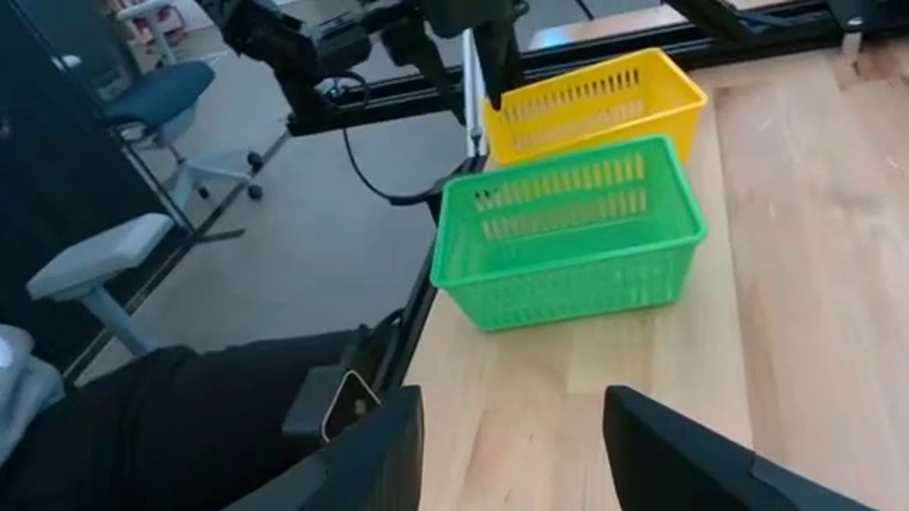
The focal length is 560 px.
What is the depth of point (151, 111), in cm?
225.4
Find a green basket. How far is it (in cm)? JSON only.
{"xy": [573, 229], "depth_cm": 39.8}
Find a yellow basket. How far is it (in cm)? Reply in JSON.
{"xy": [631, 96], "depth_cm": 47.1}
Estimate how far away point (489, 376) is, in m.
0.33
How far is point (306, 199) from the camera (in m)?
2.45
